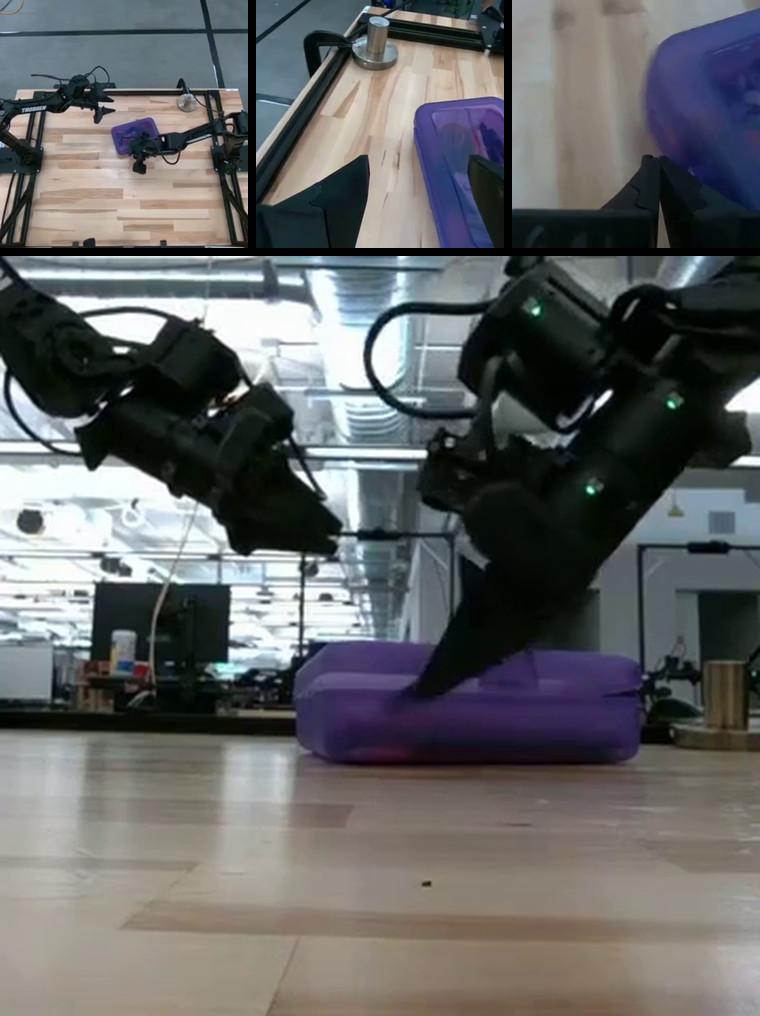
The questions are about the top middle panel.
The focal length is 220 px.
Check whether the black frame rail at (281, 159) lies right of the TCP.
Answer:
No
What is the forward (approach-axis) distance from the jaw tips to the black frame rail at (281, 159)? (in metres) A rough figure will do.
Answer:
0.16 m ahead.
